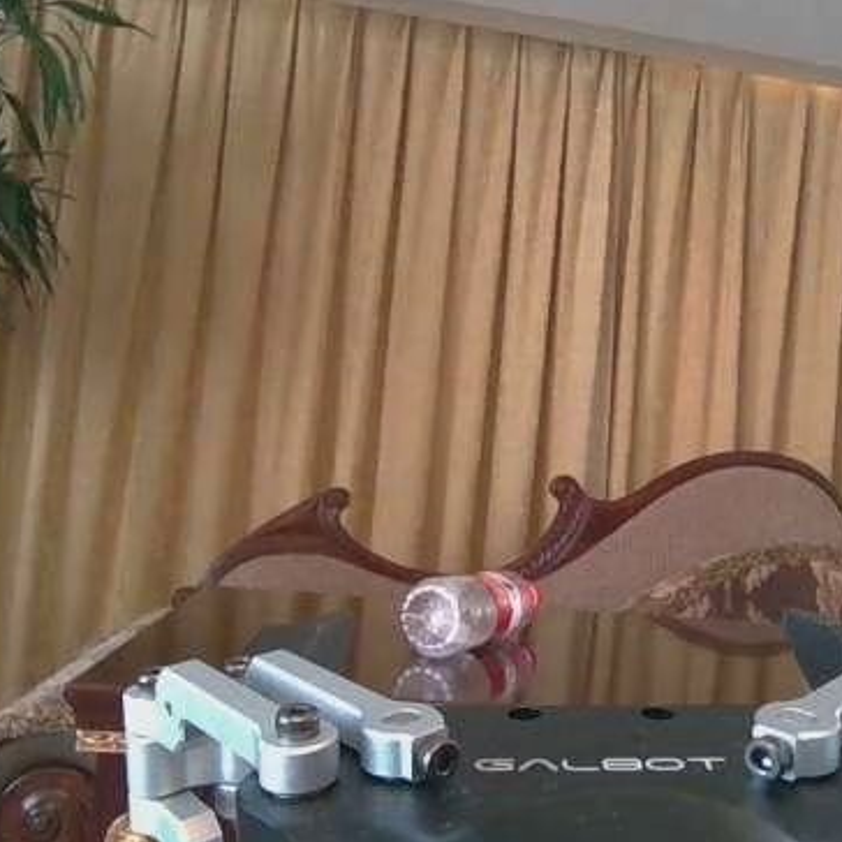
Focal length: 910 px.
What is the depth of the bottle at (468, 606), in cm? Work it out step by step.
Actual span: about 5.6 cm
Edges: (461, 577), (478, 645)
Apparent span = sqrt((478 - 461)^2 + (645 - 577)^2) = 70 px
Distance from the camera = focal length * actual span / apparent span = 910 * 5.6 / 70 = 72.8 cm
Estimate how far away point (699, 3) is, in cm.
245.1
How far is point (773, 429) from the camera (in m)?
2.998
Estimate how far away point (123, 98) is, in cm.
263.3
